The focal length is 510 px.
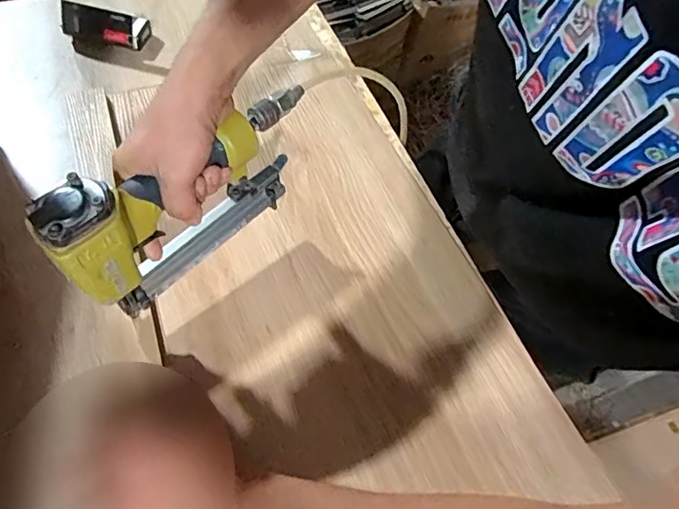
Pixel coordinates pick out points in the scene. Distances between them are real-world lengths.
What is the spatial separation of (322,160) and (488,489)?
0.407m

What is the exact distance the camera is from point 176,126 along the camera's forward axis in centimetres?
36.9

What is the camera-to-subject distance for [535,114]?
0.998 ft

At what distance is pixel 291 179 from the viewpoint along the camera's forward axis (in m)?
0.622

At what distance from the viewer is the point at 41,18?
2.644ft

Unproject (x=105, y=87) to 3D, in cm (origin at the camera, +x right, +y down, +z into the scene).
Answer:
(-34.4, -24.6, 69.4)

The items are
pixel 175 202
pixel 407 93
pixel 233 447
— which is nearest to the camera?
pixel 175 202

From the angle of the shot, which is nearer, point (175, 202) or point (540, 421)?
point (175, 202)

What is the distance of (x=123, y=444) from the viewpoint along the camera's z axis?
0.434 m

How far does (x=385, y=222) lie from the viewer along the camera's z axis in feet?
2.047

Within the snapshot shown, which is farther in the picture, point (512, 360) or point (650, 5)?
point (512, 360)

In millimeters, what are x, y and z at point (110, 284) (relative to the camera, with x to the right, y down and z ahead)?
(-184, 24, 390)

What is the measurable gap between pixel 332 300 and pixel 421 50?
55.74 inches

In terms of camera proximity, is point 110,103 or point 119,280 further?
point 110,103

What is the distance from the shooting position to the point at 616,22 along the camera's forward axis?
22.4 cm

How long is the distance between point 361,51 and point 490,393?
124.5cm

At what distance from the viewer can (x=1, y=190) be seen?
23.49 inches

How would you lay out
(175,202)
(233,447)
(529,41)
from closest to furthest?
(529,41) → (175,202) → (233,447)

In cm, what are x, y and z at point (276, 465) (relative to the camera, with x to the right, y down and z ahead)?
(-5.7, 18.0, 44.8)

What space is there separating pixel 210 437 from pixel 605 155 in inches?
14.49

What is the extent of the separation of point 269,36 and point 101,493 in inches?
15.96

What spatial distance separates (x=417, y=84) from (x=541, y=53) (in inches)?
64.66

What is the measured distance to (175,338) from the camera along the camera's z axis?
49.9cm
